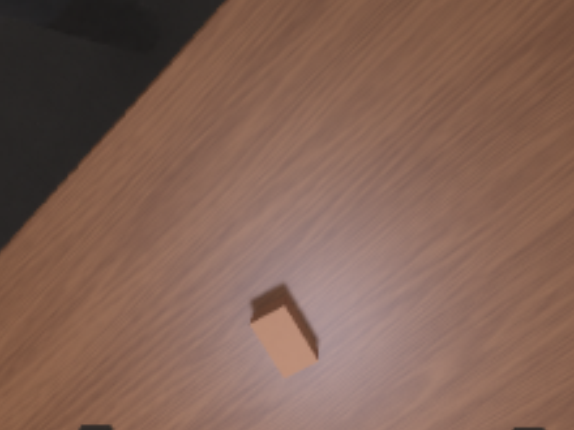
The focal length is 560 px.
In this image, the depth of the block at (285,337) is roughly 15 inches.
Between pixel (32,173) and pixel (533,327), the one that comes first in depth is pixel (533,327).
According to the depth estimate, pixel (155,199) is 15 inches from the camera.
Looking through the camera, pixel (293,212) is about 15 inches away.
